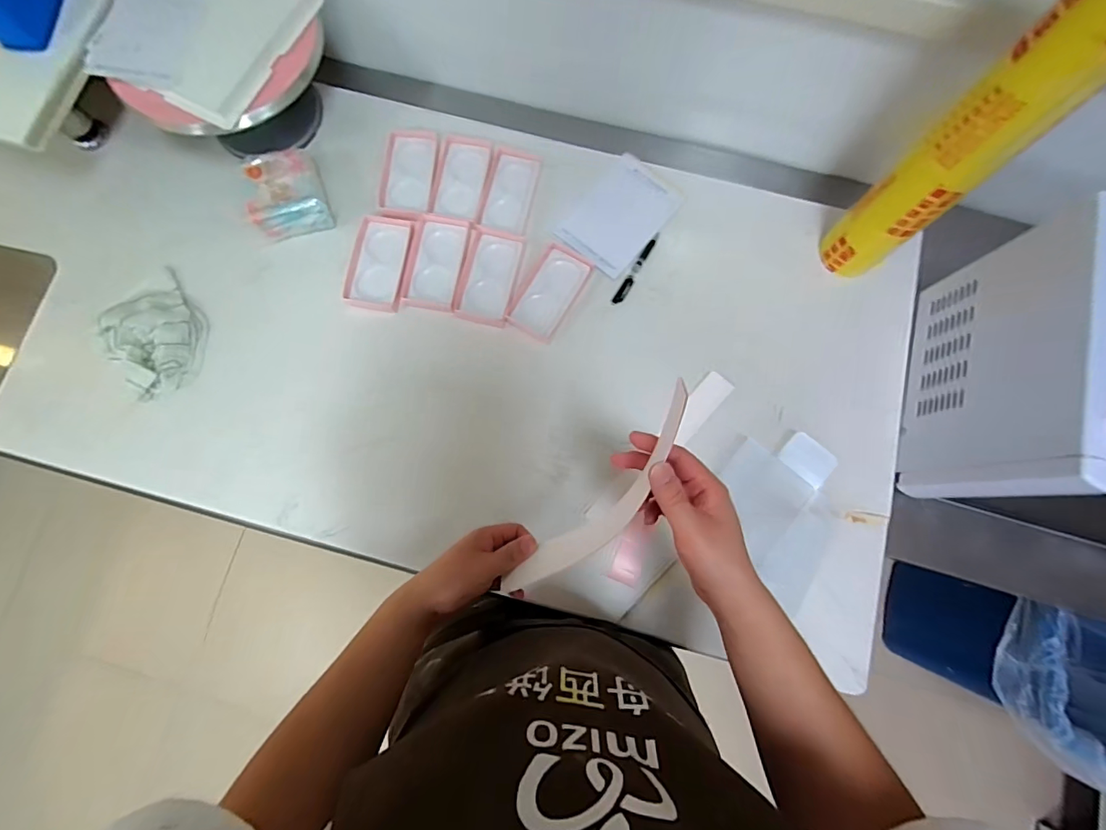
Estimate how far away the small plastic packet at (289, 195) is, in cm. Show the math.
Edge pixels: (276, 152), (296, 236)
Actual size across the line of sight ~ 13.5 cm
Apparent size = sqrt((296 - 276)**2 + (236 - 152)**2) = 86 px
Focal length ~ 470 px
Depth = focal length * actual size / apparent size = 470 * 13.5 / 86 = 73.8 cm
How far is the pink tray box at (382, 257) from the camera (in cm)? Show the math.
Edge pixels: (386, 216), (368, 308)
Actual size across the line of sight ~ 14.4 cm
Apparent size = sqrt((386 - 368)**2 + (308 - 216)**2) = 94 px
Depth = focal length * actual size / apparent size = 470 * 14.4 / 94 = 72.0 cm
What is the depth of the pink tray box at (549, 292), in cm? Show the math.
Edge pixels: (575, 253), (523, 332)
Actual size across the line of sight ~ 14.4 cm
Apparent size = sqrt((575 - 523)**2 + (332 - 253)**2) = 95 px
Depth = focal length * actual size / apparent size = 470 * 14.4 / 95 = 71.2 cm
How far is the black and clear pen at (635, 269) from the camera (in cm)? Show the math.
Edge pixels: (657, 234), (614, 304)
Actual size across the line of sight ~ 13.0 cm
Apparent size = sqrt((657 - 614)**2 + (304 - 234)**2) = 82 px
Depth = focal length * actual size / apparent size = 470 * 13.0 / 82 = 74.5 cm
